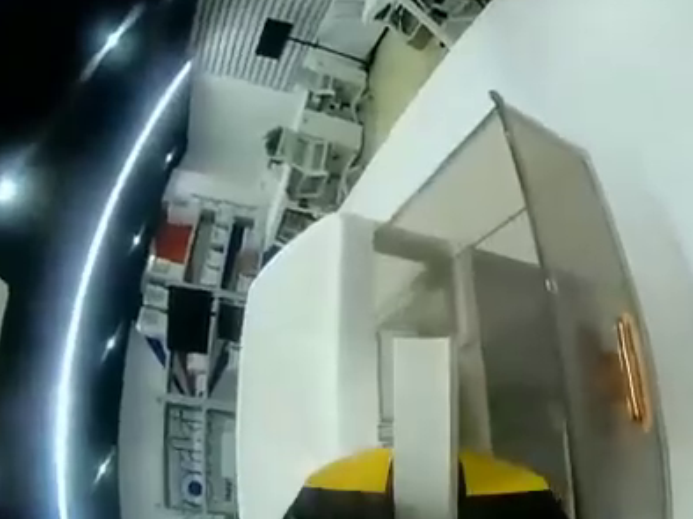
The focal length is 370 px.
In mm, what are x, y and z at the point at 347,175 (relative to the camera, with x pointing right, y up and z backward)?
(-8, 871, -3795)

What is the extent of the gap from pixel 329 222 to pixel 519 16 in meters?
0.487

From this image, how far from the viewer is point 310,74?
13.883ft

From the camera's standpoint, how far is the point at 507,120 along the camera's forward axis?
12.1cm

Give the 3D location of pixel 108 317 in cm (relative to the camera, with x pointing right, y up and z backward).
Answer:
(-306.8, -66.2, -395.4)

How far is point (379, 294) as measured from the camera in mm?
196

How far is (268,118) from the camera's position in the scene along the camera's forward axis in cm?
526.5

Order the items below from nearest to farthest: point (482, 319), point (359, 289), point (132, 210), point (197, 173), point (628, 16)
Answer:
point (359, 289) → point (482, 319) → point (628, 16) → point (132, 210) → point (197, 173)

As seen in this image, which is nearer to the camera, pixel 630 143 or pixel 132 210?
pixel 630 143

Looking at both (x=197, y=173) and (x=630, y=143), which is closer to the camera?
(x=630, y=143)

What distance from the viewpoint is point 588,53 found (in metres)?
0.299

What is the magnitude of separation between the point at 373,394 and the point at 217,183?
5945 millimetres

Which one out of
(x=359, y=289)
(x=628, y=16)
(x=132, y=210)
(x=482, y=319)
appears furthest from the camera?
(x=132, y=210)

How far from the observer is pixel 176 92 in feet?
15.114

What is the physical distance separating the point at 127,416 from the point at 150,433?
403 millimetres

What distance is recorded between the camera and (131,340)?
454.0 cm

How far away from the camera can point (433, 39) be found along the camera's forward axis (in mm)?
2644

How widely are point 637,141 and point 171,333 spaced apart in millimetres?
3044

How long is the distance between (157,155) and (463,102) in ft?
17.058

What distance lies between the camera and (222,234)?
17.451 ft

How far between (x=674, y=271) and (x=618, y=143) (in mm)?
135

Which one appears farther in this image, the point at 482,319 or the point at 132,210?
the point at 132,210

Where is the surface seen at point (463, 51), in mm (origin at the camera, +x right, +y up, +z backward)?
(195, 386, -580)
